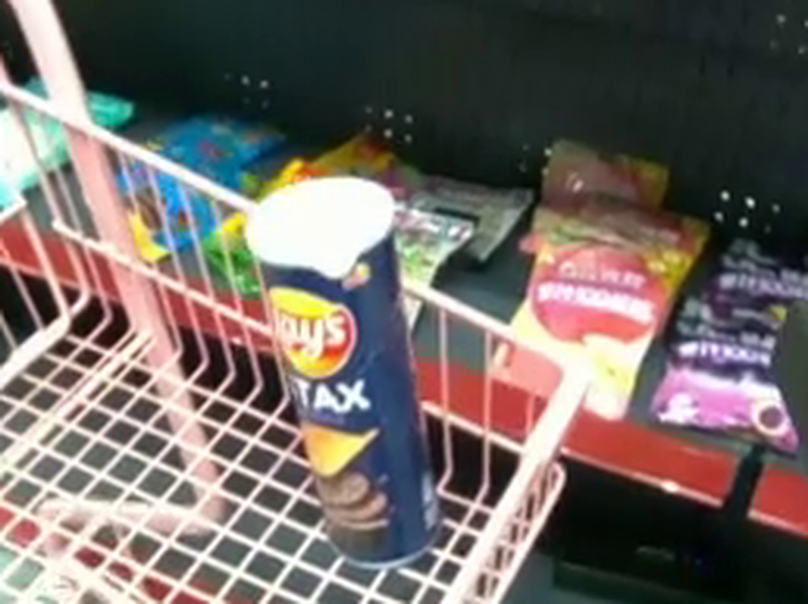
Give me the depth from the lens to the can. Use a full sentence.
The camera is separated from the can by 0.479 meters.
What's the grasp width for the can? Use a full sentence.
To fit around the can, the fingers should spread 0.058 meters.
